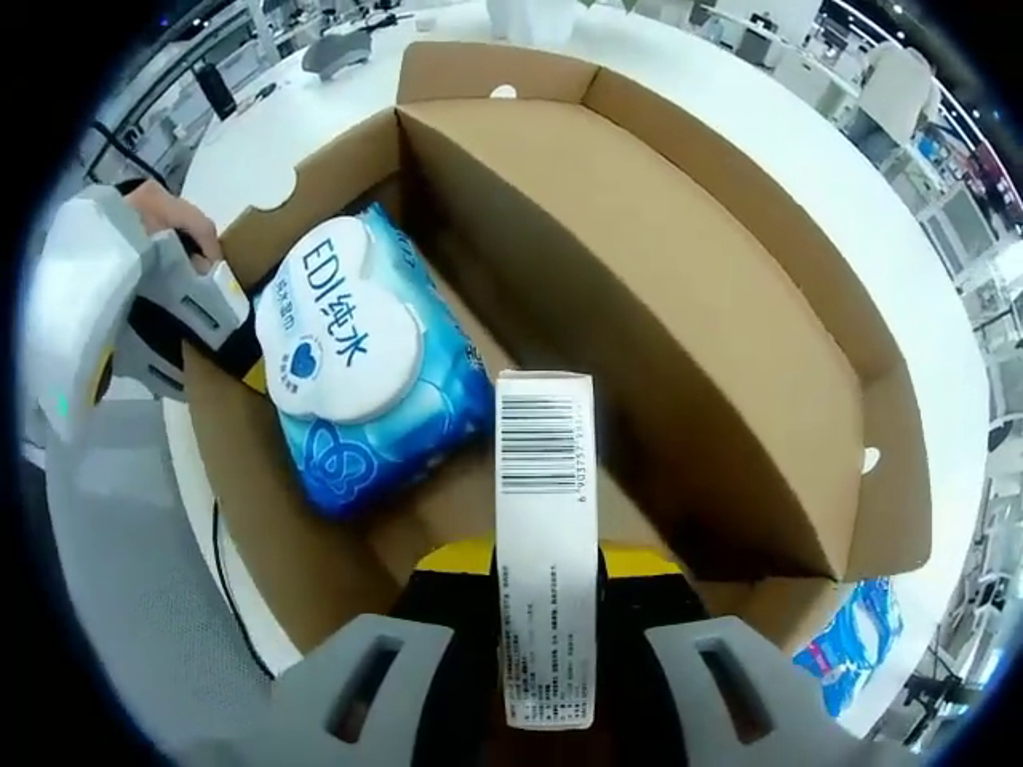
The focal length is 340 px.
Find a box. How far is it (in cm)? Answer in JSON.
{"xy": [601, 238], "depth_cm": 9.5}
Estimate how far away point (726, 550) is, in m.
0.127
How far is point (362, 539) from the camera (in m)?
0.144
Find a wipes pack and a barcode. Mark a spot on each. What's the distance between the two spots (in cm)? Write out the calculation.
Wipes pack: pixel (378, 384), depth ≈ 10.9 cm
Barcode: pixel (537, 446), depth ≈ 9.7 cm
Gap in the image plane ≈ 5.9 cm
Depth gap = 10.9 − 9.7 = 1.2 cm
Total distance = √(gap in the image plane² + depth gap²) = √(5.9² + 1.2²) = 6.0 cm
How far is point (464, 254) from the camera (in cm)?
17.2
